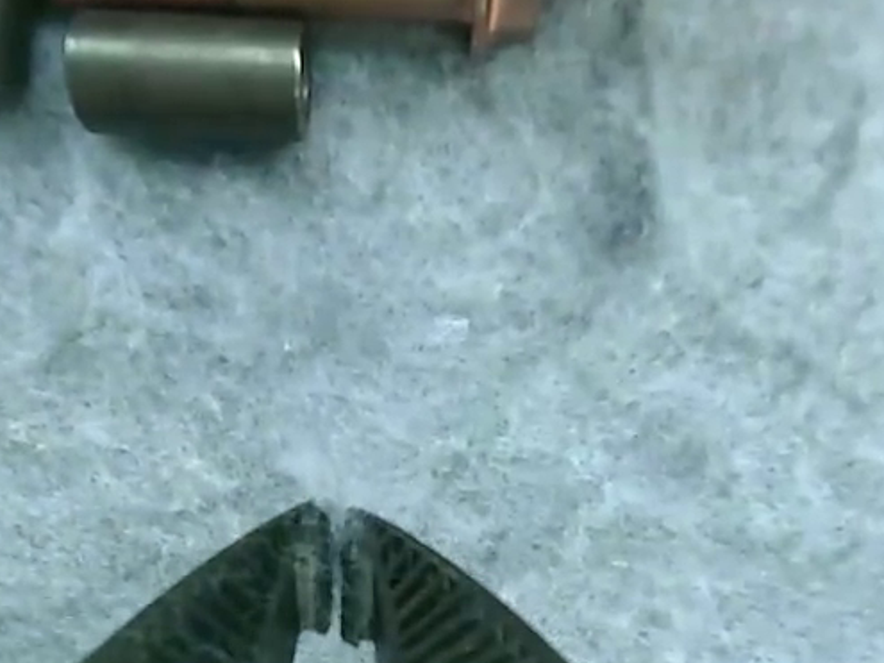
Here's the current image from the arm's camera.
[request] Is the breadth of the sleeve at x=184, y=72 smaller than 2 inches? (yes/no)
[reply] Yes
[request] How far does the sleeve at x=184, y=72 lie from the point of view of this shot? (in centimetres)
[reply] About 11.8 centimetres
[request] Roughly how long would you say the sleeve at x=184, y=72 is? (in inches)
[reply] About 1.4 inches
